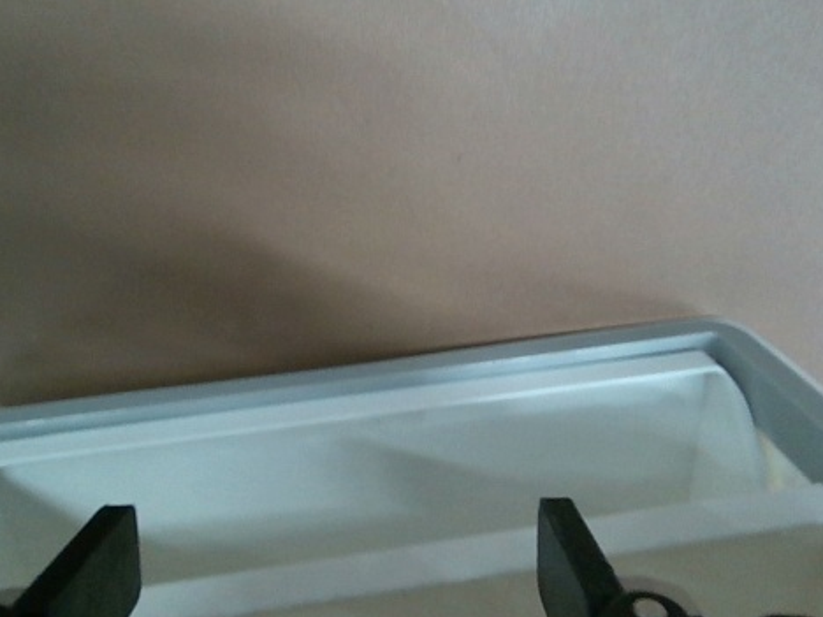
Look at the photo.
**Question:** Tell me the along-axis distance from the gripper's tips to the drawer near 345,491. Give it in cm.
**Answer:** ~5.8 centimetres

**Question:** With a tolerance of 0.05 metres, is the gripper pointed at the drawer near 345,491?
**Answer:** yes

